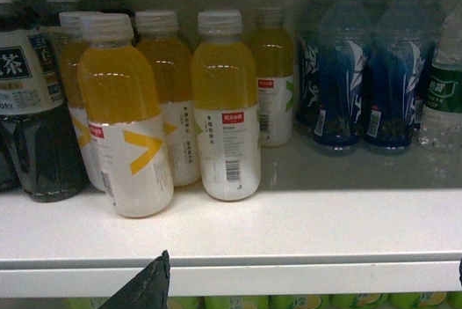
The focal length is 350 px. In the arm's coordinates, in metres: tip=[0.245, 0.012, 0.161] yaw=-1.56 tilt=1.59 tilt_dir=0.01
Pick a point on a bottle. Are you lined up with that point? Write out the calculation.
Bottle: pixel (224, 74)
Spot straight below the gripper: below the image
Offset right in the image: about -0.062 m
Offset up in the image: about 0.257 m
Image right, in the arm's axes = (cos(yaw), sin(yaw)) = (cos(-1.56), sin(-1.56)) = (0.011, -1.000)
Image up, in the arm's axes = (-sin(yaw), cos(yaw)) = (1.000, 0.011)
Move = offset right * image right + offset up * image up = -0.062 * (0.011, -1.000) + 0.257 * (1.000, 0.011) = (0.256, 0.065) m
New position = tip + move = (0.245, 0.012) + (0.256, 0.065) = (0.501, 0.077) m
Length of the move = sqrt(0.256^2 + 0.065^2) = 0.264 m
Lined up (within 0.02 m)? 0.264 >= 0.02, so no
